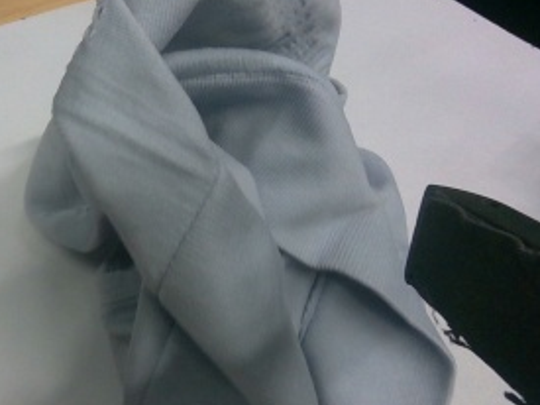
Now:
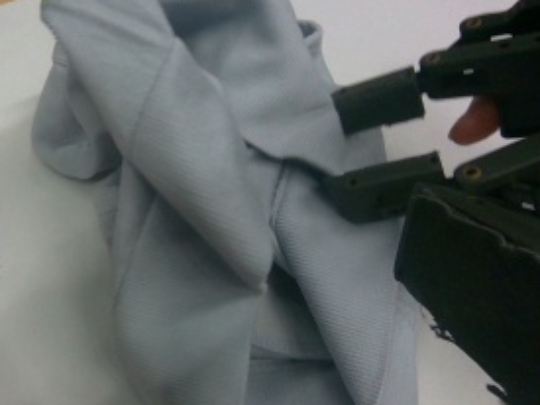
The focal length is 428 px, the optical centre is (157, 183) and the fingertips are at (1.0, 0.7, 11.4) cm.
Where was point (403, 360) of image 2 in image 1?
out of view
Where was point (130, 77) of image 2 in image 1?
[164, 213]
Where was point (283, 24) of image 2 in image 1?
[328, 118]
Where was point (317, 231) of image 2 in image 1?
[349, 351]
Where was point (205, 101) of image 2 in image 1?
[249, 235]
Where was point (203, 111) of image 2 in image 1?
[246, 248]
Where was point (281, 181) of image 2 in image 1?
[314, 292]
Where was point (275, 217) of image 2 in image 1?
[304, 332]
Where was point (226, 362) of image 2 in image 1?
out of view
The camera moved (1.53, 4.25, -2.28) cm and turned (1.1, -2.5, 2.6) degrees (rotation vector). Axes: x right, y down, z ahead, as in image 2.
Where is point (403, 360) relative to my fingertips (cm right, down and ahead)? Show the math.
In image 1: out of view, so can't triangulate
Estimated depth ≈ 17.3 cm
Right of the camera ≈ 10.1 cm
Down from the camera ≈ 7.2 cm
From the fingertips = (right, down, depth) − fingertips = (10.1, 7.2, 17.3) − (1.0, 0.7, 11.4) = (9.1, 6.5, 5.9) cm
Between the fingers? no
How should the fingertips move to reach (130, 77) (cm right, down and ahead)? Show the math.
In image 1: (164, 213)
Lens distortion: small
Without the rotation = (164, 213) rotated by (-1.1, 2.5, -2.6) degrees = (184, 221)
Parallax in y = 221 − 77 = 144 px
Pixels from centre = 221 − 183 = 38 px
Depth = (focal length × move down − pixels from centre × move ahead) ÷ parallax = (428 × 4.25 − 38 × (-2.28)) ÷ 144 = (1819 − (-86.64)) ÷ 144 = 1905.64 ÷ 144 = 13.2 cm
Right of the camera = (x − centre x) × depth ÷ focal length = (130 − 157) × 13.2 ÷ 428 = -0.8 cm
Down from the camera = (y − centre y) × depth ÷ focal length = (77 − 183) × 13.2 ÷ 428 = -3.3 cm
From the fingertips = (right, down, depth) − fingertips = (-0.8, -3.3, 13.2) − (1.0, 0.7, 11.4) = (-1.8, -4.0, 1.8) cm
Between the fingers? no
